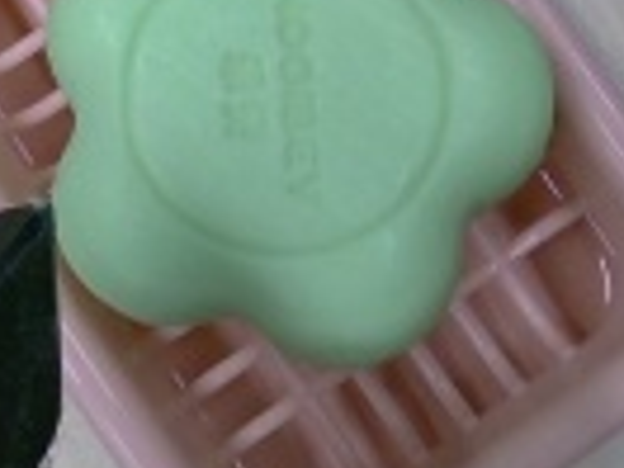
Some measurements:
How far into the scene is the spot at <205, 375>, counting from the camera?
Roughly 6.0in from the viewpoint.

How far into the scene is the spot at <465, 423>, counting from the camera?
Roughly 5.9in from the viewpoint.

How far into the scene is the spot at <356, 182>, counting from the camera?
Roughly 4.7in from the viewpoint.

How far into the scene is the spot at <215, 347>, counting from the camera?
Roughly 6.1in from the viewpoint.

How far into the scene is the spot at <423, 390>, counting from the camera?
Roughly 6.1in from the viewpoint.

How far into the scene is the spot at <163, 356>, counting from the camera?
Roughly 5.9in from the viewpoint.

